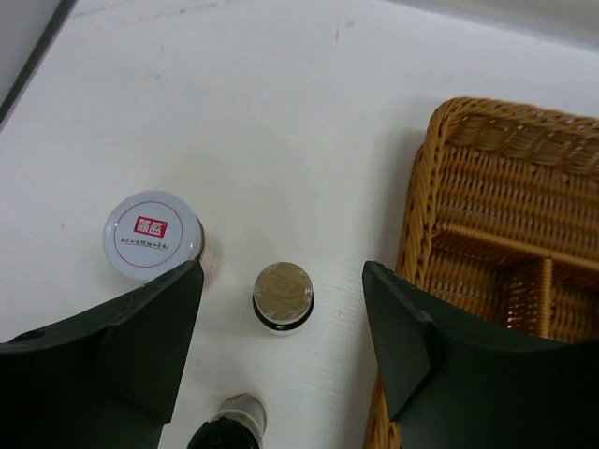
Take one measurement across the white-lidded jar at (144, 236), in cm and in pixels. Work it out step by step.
Real span: about 6.1 cm
Endpoints: (105, 251), (196, 217)
Span in the image = sqrt((196 - 105)^2 + (251 - 217)^2) = 97 px
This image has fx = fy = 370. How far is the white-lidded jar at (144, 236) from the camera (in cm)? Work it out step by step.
Depth = focal length * real span / span in the image = 370 * 6.1 / 97 = 23.3 cm
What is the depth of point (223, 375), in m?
0.302
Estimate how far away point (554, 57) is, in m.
0.401
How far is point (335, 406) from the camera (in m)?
0.298
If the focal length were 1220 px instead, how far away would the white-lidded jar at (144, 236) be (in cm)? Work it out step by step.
Depth = focal length * real span / span in the image = 1220 * 6.1 / 97 = 76.7 cm
